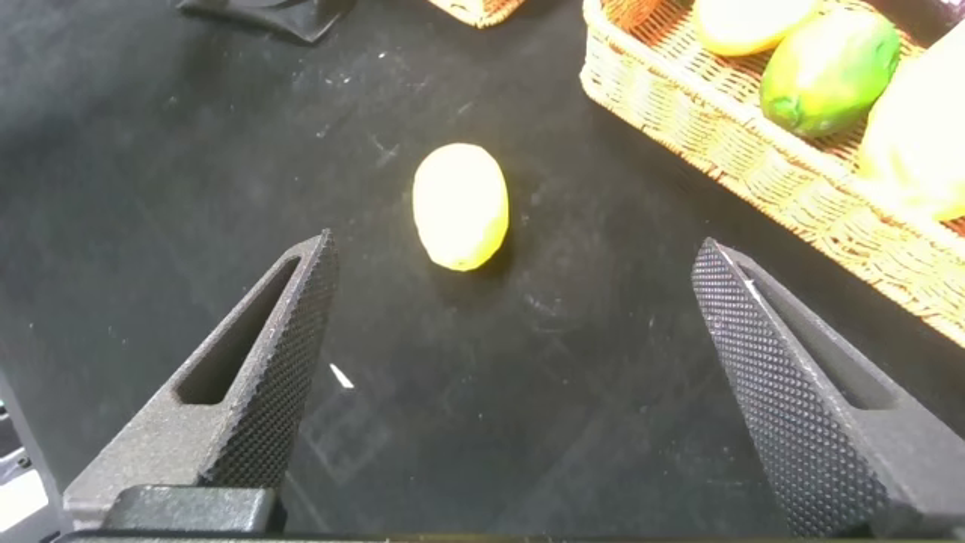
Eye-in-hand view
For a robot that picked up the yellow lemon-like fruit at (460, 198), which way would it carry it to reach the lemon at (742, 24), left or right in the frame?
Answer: right
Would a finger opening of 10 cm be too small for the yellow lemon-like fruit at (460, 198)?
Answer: No
